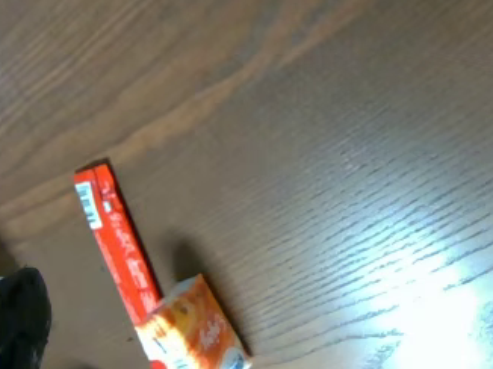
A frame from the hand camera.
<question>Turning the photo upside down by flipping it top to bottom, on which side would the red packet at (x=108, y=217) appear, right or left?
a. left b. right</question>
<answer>a.</answer>
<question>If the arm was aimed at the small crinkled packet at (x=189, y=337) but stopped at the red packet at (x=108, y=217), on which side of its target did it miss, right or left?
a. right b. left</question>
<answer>b.</answer>
